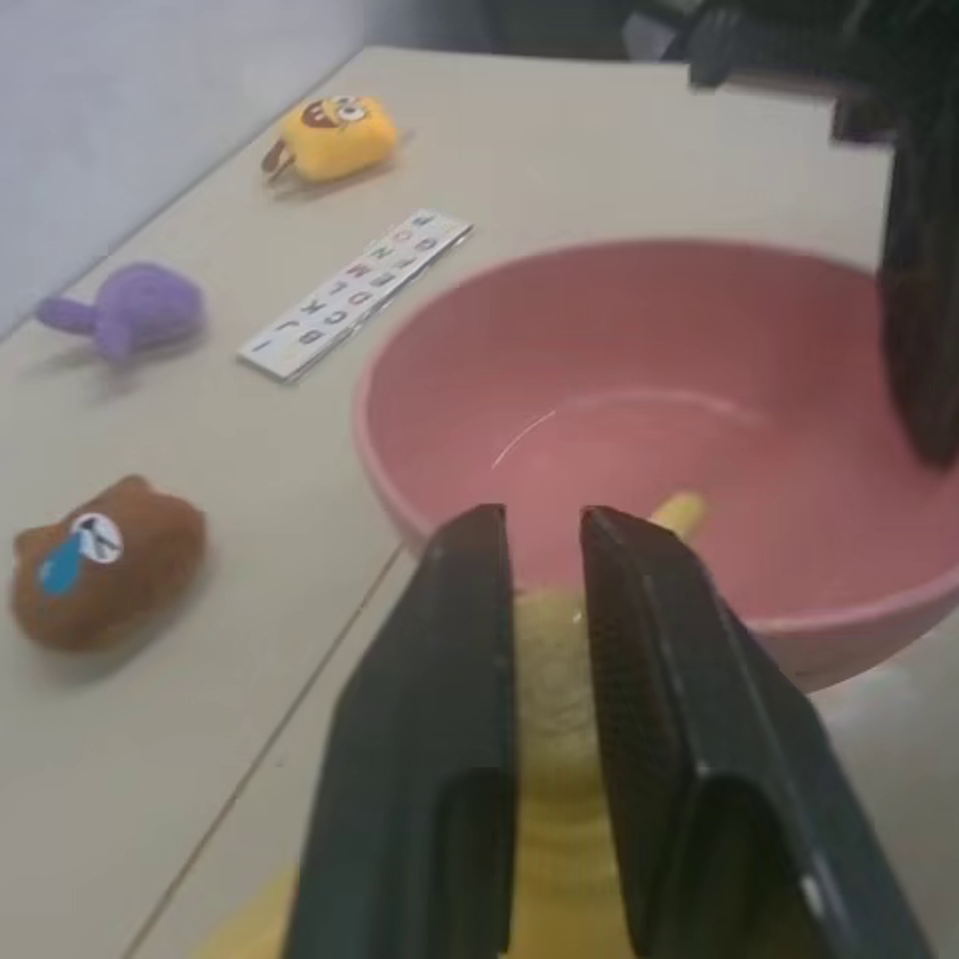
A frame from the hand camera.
With the gripper opened to 40 millimetres, will the brown toy fit between the fingers? Write 1 for yes and 0 for no. 0
closest to cam between the printed strip and the brown toy? brown toy
What's the length of the vector from the printed strip to the brown toy, in millimeters? Digits only. 258
